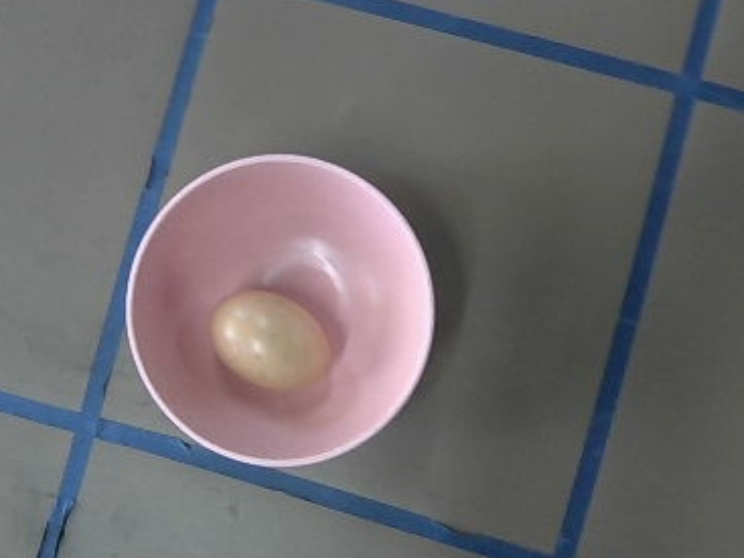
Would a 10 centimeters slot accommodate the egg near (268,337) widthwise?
Yes
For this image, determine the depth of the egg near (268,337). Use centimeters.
43 centimeters
